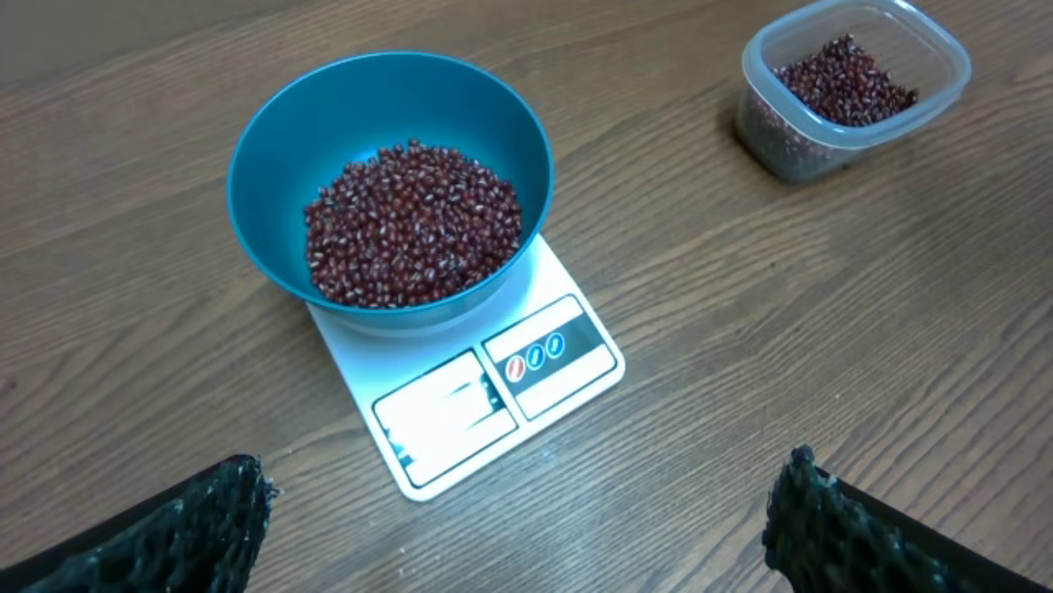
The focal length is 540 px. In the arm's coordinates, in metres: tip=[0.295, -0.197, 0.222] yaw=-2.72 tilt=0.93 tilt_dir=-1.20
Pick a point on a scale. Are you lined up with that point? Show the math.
Scale: pixel (463, 384)
Spot straight below the gripper: (498, 543)
Offset right in the picture ≈ -0.024 m
Offset up in the picture ≈ 0.084 m
Picture right, in the arm's axes = (cos(yaw), sin(yaw)) = (cos(-2.72), sin(-2.72)) = (-0.912, -0.409)
Picture up, in the arm's axes = (-sin(yaw), cos(yaw)) = (0.409, -0.912)
Move = offset right × picture right + offset up × picture up = -0.024 × (-0.912, -0.409) + 0.084 × (0.409, -0.912) = (0.056, -0.067) m
Goal = tip + move = (0.295, -0.197) + (0.056, -0.067) = (0.351, -0.264) m
Length of the move = √(0.056² + (-0.067)²) = 0.087 m
Lined up (within 0.02 m)? 0.087 ≥ 0.02, so no
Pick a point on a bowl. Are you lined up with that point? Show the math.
Bowl: pixel (379, 99)
Spot straight below the gripper: (498, 543)
Offset right in the picture ≈ -0.083 m
Offset up in the picture ≈ 0.244 m
Picture right, in the arm's axes = (cos(yaw), sin(yaw)) = (cos(-2.72), sin(-2.72)) = (-0.912, -0.409)
Picture up, in the arm's axes = (-sin(yaw), cos(yaw)) = (0.409, -0.912)
Move = offset right × picture right + offset up × picture up = -0.083 × (-0.912, -0.409) + 0.244 × (0.409, -0.912) = (0.175, -0.189) m
Goal = tip + move = (0.295, -0.197) + (0.175, -0.189) = (0.470, -0.386) m
Length of the move = √(0.175² + (-0.189)²) = 0.258 m
Lined up (within 0.02 m)? 0.258 ≥ 0.02, so no
